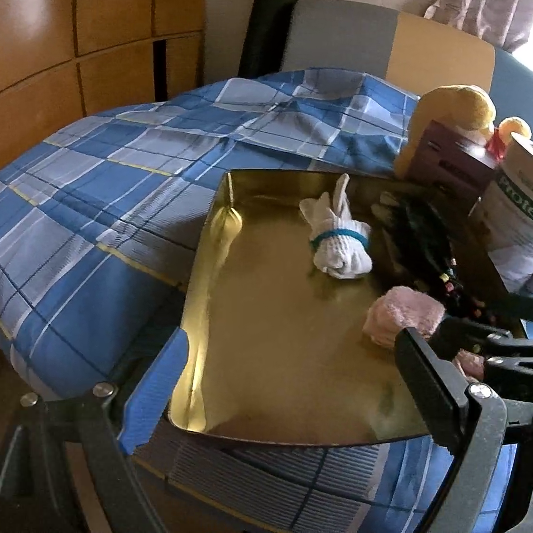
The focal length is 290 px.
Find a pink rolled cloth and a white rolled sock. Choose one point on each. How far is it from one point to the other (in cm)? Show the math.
Pink rolled cloth: pixel (402, 320), depth ≈ 20.7 cm
White rolled sock: pixel (341, 244), depth ≈ 25.6 cm
Gap across the image ≈ 7.2 cm
Depth gap = 25.6 - 20.7 = 4.9 cm
Straight-line distance = √(gap across the image² + depth gap²) = √(7.2² + 4.9²) = 8.7 cm
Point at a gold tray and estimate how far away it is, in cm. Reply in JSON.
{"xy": [275, 344], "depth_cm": 22.9}
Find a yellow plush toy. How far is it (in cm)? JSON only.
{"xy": [459, 106], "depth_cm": 29.0}
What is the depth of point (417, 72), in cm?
80.0
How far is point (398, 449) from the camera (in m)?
0.168
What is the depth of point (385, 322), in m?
0.213
